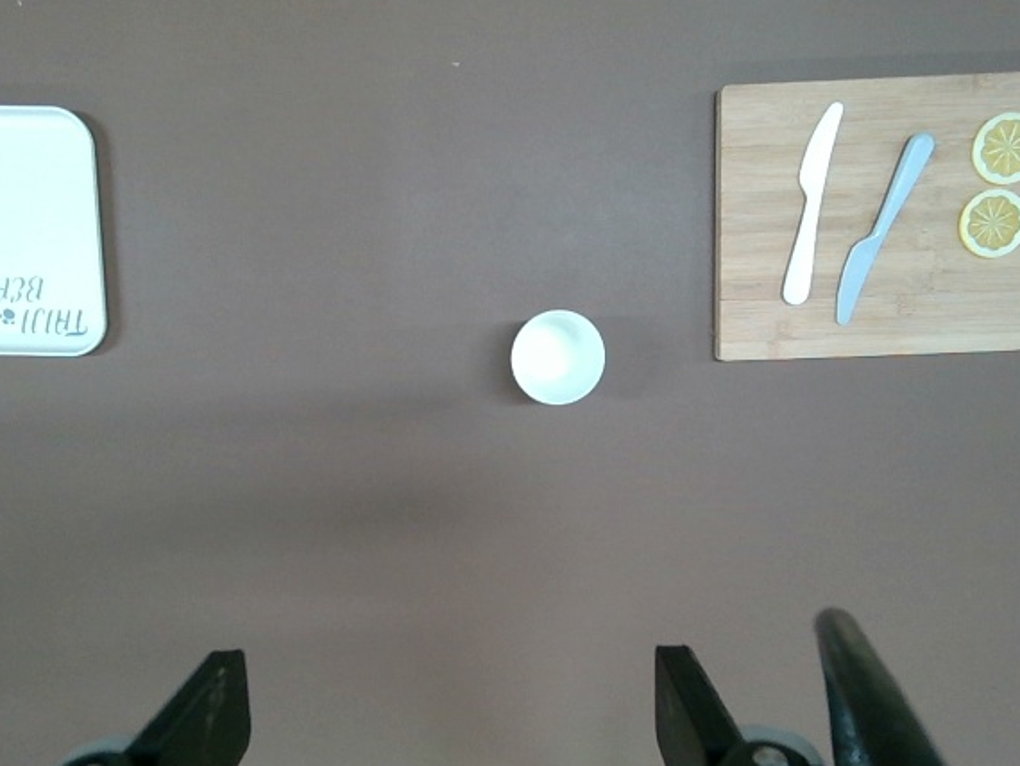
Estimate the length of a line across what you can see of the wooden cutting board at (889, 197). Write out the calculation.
Real span ≈ 23.8 cm
Edge pixels: (885, 79), (895, 353)
Apparent span = √((895 - 885)² + (353 - 79)²) = 274 px
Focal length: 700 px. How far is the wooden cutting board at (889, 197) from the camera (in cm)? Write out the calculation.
Distance = focal length · real span / apparent span = 700 · 23.8 / 274 = 60.8 cm
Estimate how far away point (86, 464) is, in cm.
66.5
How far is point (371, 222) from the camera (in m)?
0.627
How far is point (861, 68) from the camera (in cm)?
60.1
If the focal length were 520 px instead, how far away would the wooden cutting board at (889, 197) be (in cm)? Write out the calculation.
Distance = focal length · real span / apparent span = 520 · 23.8 / 274 = 45.2 cm
